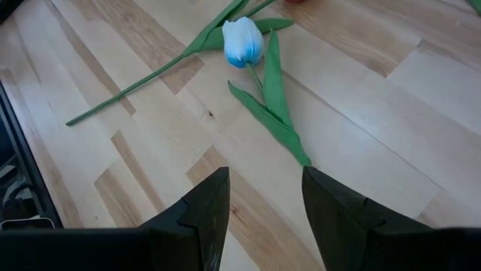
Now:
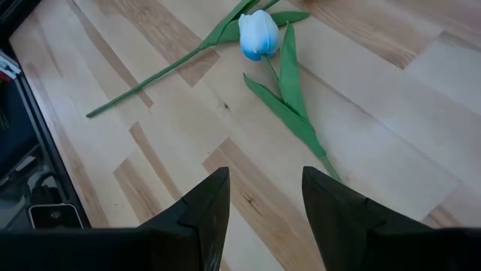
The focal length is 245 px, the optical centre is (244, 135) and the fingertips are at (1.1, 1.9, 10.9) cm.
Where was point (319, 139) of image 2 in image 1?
[304, 147]
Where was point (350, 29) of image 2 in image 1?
[333, 37]
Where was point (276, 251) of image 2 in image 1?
[261, 263]
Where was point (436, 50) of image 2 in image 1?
[417, 58]
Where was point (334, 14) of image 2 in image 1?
[317, 22]
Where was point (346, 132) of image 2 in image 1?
[330, 139]
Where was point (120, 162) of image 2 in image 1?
[101, 173]
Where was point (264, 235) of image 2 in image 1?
[248, 247]
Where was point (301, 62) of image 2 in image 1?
[285, 69]
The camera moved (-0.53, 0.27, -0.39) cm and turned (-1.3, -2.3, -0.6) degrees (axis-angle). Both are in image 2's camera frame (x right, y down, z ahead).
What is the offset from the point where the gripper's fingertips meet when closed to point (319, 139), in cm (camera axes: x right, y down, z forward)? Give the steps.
Match in image 1: (304, 147)
Lens distortion: small
With the camera's turn undone = (304, 147) rotated by (1.3, 2.3, 0.6) degrees = (314, 142)
Parallax in x = 314 − 319 = -5 px, too small to triangulate
Estimated depth ≈ 20.3 cm
Right of the camera = (x − centre x) × depth ÷ focal length = (319 − 244) × 20.3 ÷ 245 = 6.2 cm
Down from the camera = (y − centre y) × depth ÷ focal length = (139 − 135) × 20.3 ÷ 245 = 0.3 cm
Offset = (right, down, depth) − fingertips = (6.2, 0.3, 20.3) − (1.1, 1.9, 10.9) = (5.1, -1.6, 9.4) cm
Between the fingers? no
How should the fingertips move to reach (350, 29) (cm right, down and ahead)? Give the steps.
Match in image 1: (333, 37)
Lens distortion: small
With the camera's turn undone = (333, 37) rotated by (1.3, 2.3, 0.6) degrees = (346, 30)
Parallax in x = 346 − 350 = -4 px, too small to triangulate
Estimated depth ≈ 21.8 cm
Right of the camera = (x − centre x) × depth ÷ focal length = (350 − 244) × 21.8 ÷ 245 = 9.4 cm
Down from the camera = (y − centre y) × depth ÷ focal length = (29 − 135) × 21.8 ÷ 245 = -9.4 cm
Offset = (right, down, depth) − fingertips = (9.4, -9.4, 21.8) − (1.1, 1.9, 10.9) = (8.3, -11.3, 10.9) cm
Between the fingers? no
